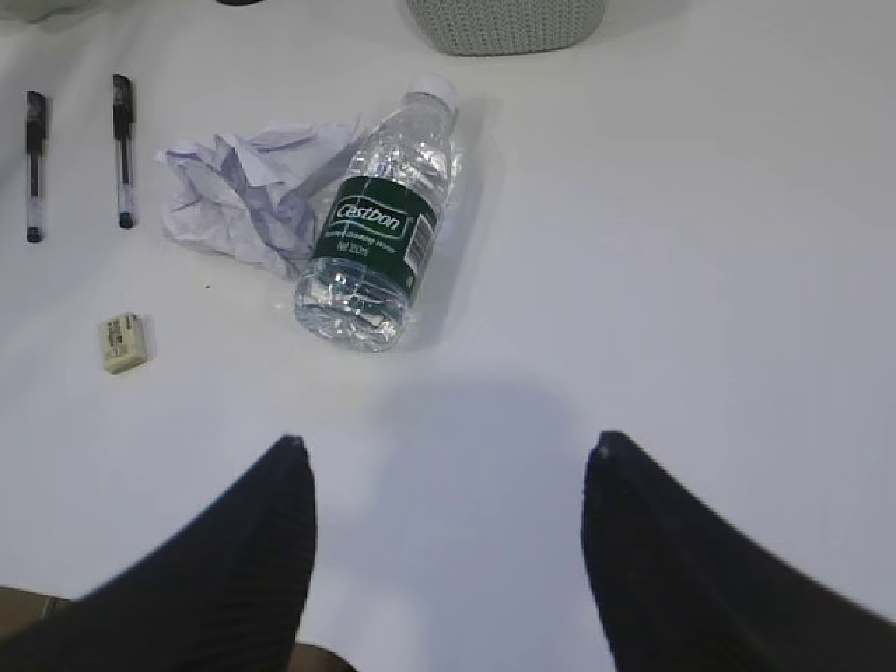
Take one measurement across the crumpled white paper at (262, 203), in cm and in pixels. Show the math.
Real size ≈ 7.9 cm
Edges: (260, 131), (264, 269)
Apparent size = √((264 − 260)² + (269 − 131)²) = 138 px
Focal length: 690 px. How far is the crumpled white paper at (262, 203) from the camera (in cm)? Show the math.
Distance from the camera = focal length × real size / apparent size = 690 × 7.9 / 138 = 39.5 cm
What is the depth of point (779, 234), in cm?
37.9
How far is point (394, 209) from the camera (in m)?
0.369
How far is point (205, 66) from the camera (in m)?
0.535
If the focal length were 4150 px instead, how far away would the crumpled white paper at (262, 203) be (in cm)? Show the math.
Distance from the camera = focal length × real size / apparent size = 4150 × 7.9 / 138 = 237.6 cm
